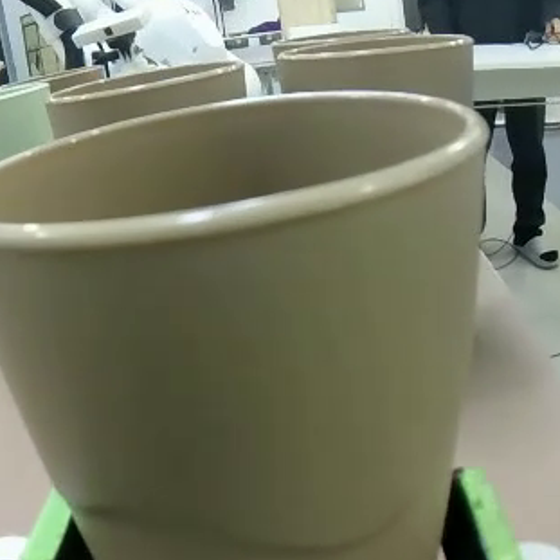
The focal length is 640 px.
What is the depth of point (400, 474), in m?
0.080
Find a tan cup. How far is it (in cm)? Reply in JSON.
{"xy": [224, 290], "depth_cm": 6.2}
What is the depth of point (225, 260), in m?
0.061
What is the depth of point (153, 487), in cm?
7.6
